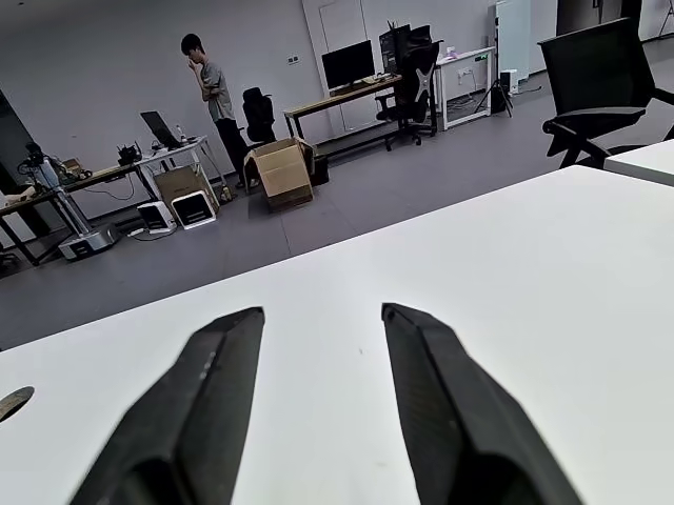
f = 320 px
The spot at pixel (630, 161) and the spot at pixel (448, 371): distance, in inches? 21.7 in.
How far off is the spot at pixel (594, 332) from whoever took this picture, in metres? 0.215 m.
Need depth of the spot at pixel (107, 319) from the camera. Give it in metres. 0.421 m.
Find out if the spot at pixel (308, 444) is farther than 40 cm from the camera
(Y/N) N.
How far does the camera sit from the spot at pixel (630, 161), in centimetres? 42.7 cm.
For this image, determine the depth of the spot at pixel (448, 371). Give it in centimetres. 6.3 cm.
